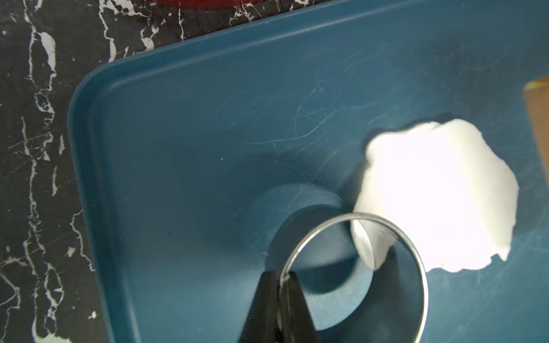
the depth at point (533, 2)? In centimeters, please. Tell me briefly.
Approximately 14 cm.
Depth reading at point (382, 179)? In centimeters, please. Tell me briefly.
Roughly 15 cm.
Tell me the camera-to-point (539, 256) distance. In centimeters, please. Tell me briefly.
Around 15 cm.
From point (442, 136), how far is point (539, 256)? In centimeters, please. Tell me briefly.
Close to 10 cm.
